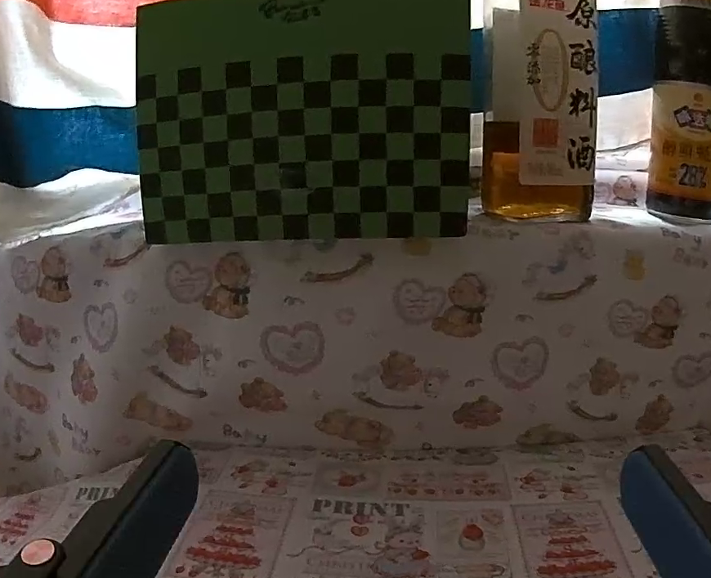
How far is the cooking wine bottle at (543, 80) from me, looking through this camera?
1: 14.9 centimeters
2: 25.4 centimeters
Answer: 2
The green checkered box at (306, 114) and the surface at (672, 398): how much farther off is the second one?
1: 5.8 centimeters
2: 3.7 centimeters
Answer: 1
Does the surface at (641, 263) or the surface at (682, 496) sit farther from the camera?
1: the surface at (641, 263)
2: the surface at (682, 496)
Answer: 1
Checking: how far is the dark sauce bottle at (686, 89) from my camera right now?
1: 27.1 centimeters
2: 15.5 centimeters
Answer: 1
How far do you reckon the dark sauce bottle at (686, 89) is from the green checkered box at (306, 114)?
1: 6.5 centimeters
2: 13.0 centimeters
3: 3.3 centimeters
4: 25.7 centimeters
Answer: 4
Does the surface at (307, 141) fall at a range of less than 20 centimeters from the camera?
1: Yes
2: No
Answer: 2
Which lies at a shorter distance from the camera: the surface at (84, 273) or the surface at (368, 31)?
1: the surface at (368, 31)
2: the surface at (84, 273)
Answer: 1
Give me the range from the camera to the surface at (267, 69).
1: 38.5 centimeters
2: 22.8 centimeters
Answer: 2
